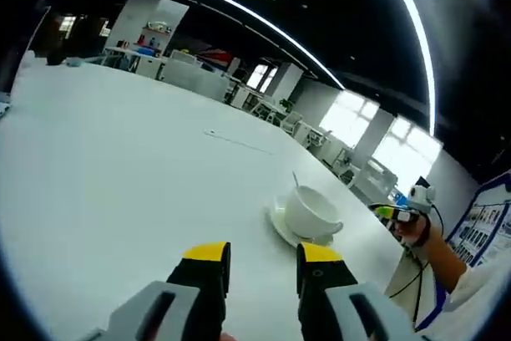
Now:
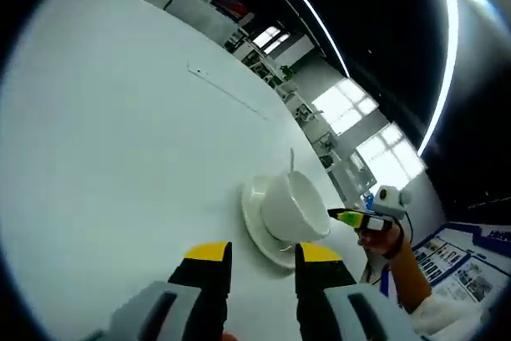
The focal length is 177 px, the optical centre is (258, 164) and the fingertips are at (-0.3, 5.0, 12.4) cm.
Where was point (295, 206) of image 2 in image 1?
[307, 209]
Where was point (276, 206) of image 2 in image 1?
[294, 213]
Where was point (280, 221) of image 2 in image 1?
[301, 223]
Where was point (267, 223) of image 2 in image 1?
[292, 228]
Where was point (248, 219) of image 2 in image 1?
[280, 230]
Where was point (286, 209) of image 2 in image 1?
[302, 213]
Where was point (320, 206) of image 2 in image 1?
[328, 205]
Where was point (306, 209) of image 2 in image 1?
[317, 209]
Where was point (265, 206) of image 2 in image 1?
[287, 216]
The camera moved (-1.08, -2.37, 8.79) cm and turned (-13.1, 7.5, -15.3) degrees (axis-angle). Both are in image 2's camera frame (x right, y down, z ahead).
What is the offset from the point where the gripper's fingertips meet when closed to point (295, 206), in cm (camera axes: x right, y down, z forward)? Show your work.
In image 1: (307, 209)
Lens distortion: too large to triangulate
Depth by eye ≈ 18.4 cm
Right of the camera ≈ 4.0 cm
Down from the camera ≈ 4.5 cm
From the fingertips = (right, down, depth) - fingertips = (4.0, 4.5, 18.4) - (-0.3, 5.0, 12.4) = (4.3, -0.5, 6.0) cm
Between the fingers? no
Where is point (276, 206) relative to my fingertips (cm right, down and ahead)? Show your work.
In image 1: (294, 213)
Lens distortion: too large to triangulate
Depth by eye ≈ 20.2 cm
Right of the camera ≈ 2.2 cm
Down from the camera ≈ 4.9 cm
From the fingertips = (right, down, depth) - fingertips = (2.2, 4.9, 20.2) - (-0.3, 5.0, 12.4) = (2.5, -0.1, 7.8) cm
Between the fingers? no
